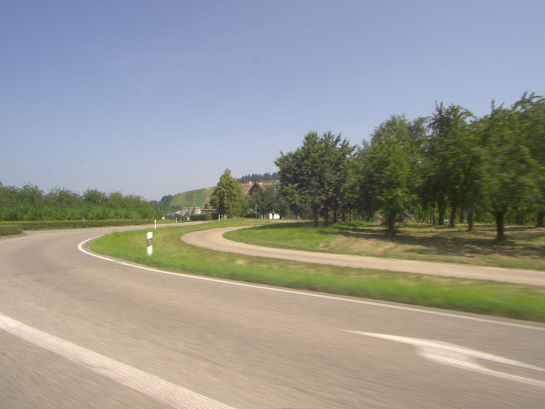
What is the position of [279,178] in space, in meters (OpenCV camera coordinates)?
(0.61, -2.25, 29.58)

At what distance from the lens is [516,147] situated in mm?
13640

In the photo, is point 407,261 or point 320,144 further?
point 320,144

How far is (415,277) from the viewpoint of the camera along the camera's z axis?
9.36 meters

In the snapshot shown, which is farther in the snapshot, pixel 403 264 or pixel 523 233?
pixel 523 233

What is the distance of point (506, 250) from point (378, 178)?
8.47 metres

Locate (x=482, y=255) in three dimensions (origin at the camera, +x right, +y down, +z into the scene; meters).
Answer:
(9.26, 2.15, 14.37)

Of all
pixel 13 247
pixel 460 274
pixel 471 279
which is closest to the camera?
pixel 471 279

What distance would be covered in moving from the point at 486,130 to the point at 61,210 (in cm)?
5692

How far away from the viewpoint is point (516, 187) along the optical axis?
13.0 meters

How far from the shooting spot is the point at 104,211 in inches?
2385

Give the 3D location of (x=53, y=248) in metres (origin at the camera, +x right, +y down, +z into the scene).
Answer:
(-9.59, 1.88, 15.05)

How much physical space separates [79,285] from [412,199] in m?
18.6

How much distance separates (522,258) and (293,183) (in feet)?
56.8

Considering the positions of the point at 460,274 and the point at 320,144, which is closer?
the point at 460,274

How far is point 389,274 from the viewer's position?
9701 mm

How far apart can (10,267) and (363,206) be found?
18856mm

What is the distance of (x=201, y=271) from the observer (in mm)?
8574

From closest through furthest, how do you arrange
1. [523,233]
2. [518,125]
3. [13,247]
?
[13,247] → [518,125] → [523,233]

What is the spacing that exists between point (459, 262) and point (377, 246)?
17.2 feet

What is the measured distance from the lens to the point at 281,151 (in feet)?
95.9

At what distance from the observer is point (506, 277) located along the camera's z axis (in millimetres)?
9624

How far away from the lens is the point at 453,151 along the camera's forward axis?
21.0 m
